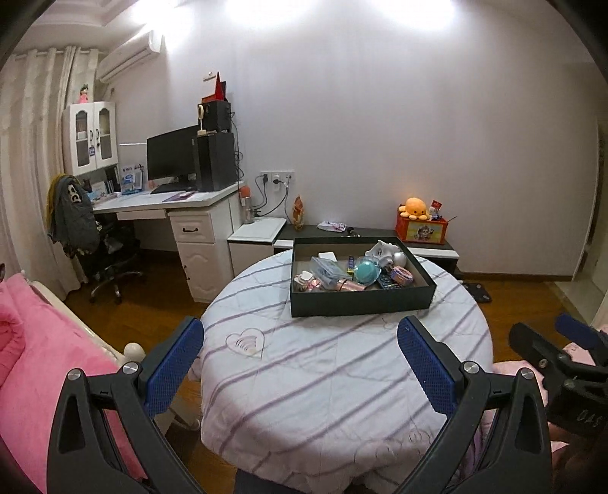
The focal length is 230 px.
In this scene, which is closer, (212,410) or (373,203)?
(212,410)

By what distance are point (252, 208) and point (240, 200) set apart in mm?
156

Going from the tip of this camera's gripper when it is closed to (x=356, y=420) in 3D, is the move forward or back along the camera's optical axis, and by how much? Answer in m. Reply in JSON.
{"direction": "forward", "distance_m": 0.096}

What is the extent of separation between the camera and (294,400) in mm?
260

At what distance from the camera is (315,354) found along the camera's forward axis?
332 millimetres

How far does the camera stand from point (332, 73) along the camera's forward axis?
1218 mm

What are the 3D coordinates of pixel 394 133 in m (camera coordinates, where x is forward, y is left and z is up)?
(1.328, -0.637, 0.780)

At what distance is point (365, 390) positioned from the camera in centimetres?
26.7

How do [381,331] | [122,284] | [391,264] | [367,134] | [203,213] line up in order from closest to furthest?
[381,331]
[391,264]
[203,213]
[367,134]
[122,284]

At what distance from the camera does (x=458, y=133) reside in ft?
3.984

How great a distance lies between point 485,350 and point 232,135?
1678 mm

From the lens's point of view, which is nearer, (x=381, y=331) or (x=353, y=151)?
(x=381, y=331)

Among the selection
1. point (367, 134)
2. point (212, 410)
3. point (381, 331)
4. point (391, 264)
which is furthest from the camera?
point (367, 134)

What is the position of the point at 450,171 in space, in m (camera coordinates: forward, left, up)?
(1.346, -1.083, 0.563)

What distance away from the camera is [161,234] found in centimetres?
202.1

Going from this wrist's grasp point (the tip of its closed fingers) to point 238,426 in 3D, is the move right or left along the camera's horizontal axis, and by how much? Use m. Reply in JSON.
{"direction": "left", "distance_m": 0.079}

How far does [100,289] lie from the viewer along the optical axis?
1567mm

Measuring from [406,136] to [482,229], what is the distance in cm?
97.0

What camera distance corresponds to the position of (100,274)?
1461mm

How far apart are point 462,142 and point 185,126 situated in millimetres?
2100

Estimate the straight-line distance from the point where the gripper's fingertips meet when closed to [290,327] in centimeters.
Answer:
27.4

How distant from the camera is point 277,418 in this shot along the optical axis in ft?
0.774

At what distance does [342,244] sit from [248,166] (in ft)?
4.121

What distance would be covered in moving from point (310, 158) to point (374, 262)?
3.959 feet

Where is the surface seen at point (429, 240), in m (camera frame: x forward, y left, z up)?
(1.374, -0.868, 0.065)

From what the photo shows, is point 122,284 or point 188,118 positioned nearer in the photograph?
point 188,118

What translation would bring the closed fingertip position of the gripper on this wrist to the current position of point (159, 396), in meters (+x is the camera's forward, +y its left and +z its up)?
(-0.068, 0.051, -0.019)
